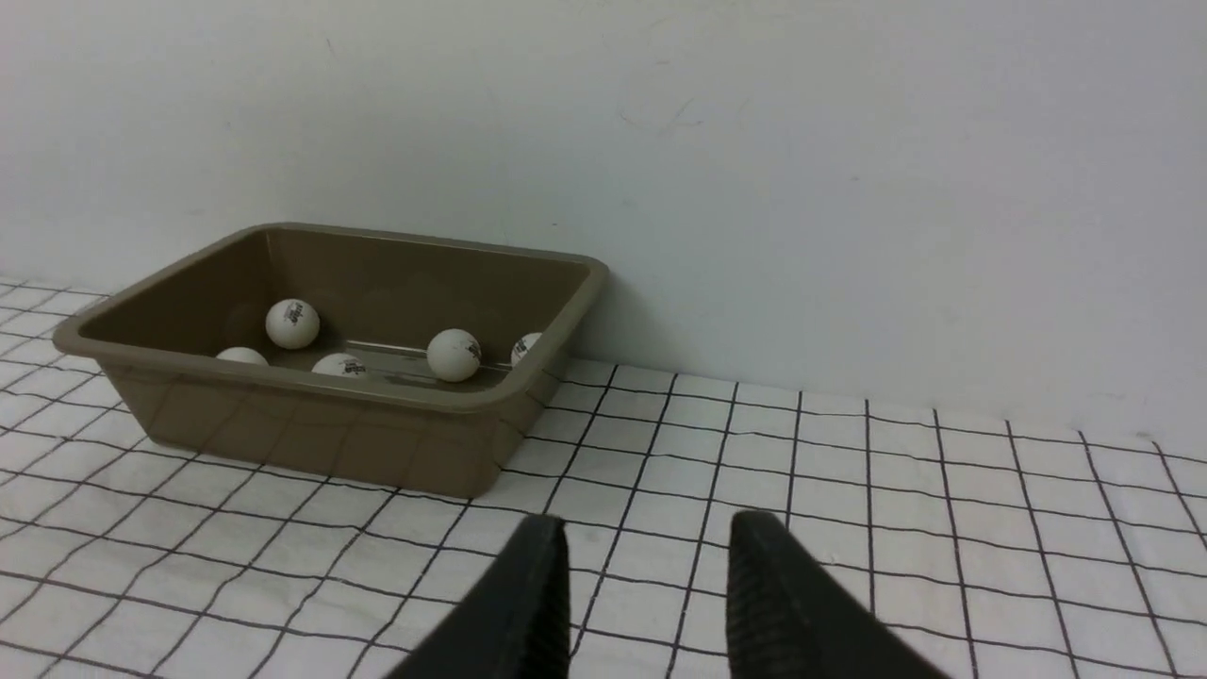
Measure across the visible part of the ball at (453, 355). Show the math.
Actual size ≈ 3.9 cm
Edges: (427, 355), (481, 355)
Apparent size = 481 - 427 = 54 px
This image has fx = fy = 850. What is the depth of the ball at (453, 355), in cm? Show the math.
Distance from the camera = focal length × actual size / apparent size = 850 × 3.9 / 54 = 61.4 cm
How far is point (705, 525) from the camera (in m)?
0.507
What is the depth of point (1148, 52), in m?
0.486
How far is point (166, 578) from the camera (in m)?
0.459
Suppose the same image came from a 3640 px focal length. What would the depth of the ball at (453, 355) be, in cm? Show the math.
Distance from the camera = focal length × actual size / apparent size = 3640 × 3.9 / 54 = 262.9 cm
